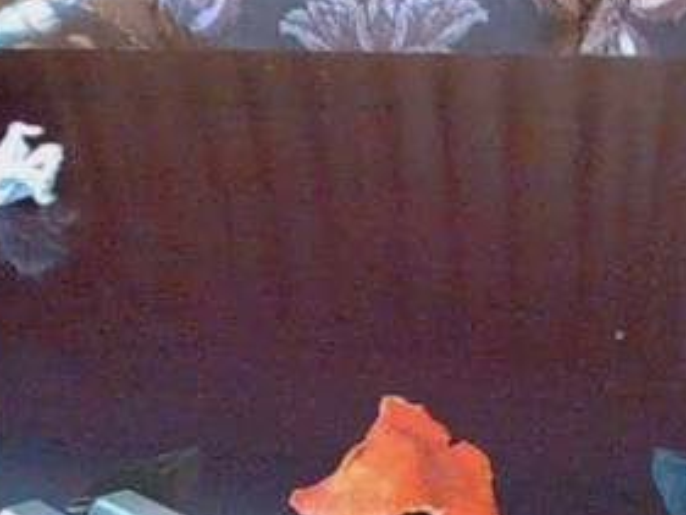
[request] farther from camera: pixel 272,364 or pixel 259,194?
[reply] pixel 259,194
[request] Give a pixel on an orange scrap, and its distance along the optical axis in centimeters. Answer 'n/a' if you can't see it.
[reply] 401,472, 22.1 centimeters
